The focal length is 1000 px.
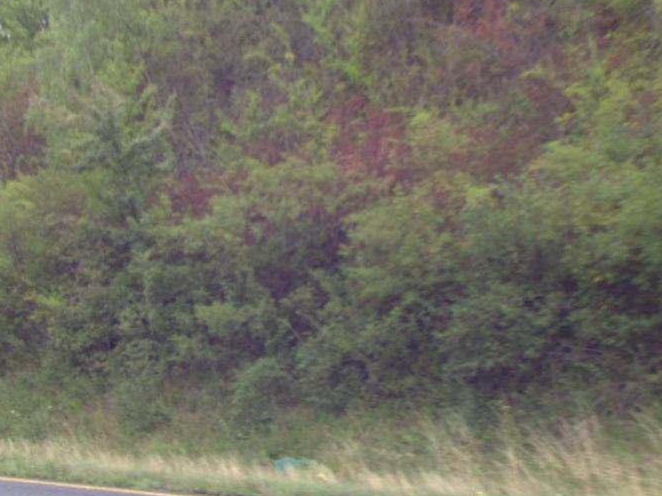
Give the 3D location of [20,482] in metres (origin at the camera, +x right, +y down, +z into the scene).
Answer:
(-4.51, 3.30, 13.93)

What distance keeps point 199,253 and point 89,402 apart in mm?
3487

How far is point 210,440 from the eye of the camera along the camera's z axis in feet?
50.9

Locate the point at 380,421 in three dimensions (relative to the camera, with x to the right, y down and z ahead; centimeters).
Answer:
(71, 243, 1423)

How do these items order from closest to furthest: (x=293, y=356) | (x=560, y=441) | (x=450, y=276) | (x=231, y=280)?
1. (x=560, y=441)
2. (x=450, y=276)
3. (x=293, y=356)
4. (x=231, y=280)

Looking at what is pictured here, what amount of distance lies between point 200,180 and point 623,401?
10.3 metres

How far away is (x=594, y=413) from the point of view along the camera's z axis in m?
12.5

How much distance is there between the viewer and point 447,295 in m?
14.2

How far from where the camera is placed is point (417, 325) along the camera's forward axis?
15.5 metres

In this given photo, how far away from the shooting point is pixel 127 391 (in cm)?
1688

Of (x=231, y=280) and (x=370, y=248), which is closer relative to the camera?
(x=370, y=248)

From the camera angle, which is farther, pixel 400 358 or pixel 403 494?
pixel 400 358

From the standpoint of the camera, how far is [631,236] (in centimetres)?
1205

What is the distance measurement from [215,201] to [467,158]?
212 inches

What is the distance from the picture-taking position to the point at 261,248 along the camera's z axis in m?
18.8

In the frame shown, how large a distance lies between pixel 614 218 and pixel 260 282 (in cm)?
611

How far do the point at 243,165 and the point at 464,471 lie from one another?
34.3ft

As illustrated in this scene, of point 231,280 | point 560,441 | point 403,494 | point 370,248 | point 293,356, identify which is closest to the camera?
point 403,494

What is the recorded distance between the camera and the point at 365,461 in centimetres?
1262

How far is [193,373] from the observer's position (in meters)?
17.1

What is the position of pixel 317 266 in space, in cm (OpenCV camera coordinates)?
(-24, 31, 1634)

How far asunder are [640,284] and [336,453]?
448 centimetres

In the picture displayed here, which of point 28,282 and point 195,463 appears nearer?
point 195,463
